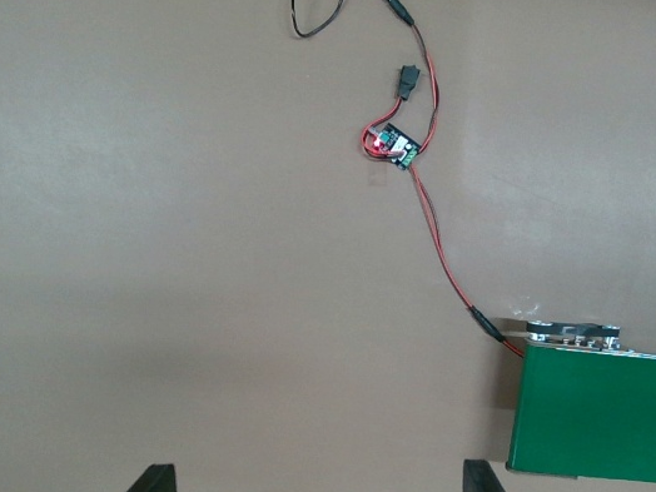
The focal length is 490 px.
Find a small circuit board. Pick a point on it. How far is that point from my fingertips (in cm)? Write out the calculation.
Where the fingertips would meet: pixel (322, 473), depth ≈ 16.4 cm
Small circuit board: pixel (392, 140), depth ≈ 57.4 cm
Ahead = object depth − fingertip depth = 57.4 − 16.4 = 41.0 cm
Right of the fingertips ≈ 5.7 cm
Down from the fingertips ≈ -23.9 cm
Straight-line distance = √(ahead² + right² + down²) = √(41.0² + 5.7² + (-23.9)²) = 47.8 cm
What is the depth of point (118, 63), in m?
0.569
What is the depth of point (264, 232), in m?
0.595
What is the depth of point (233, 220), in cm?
59.3
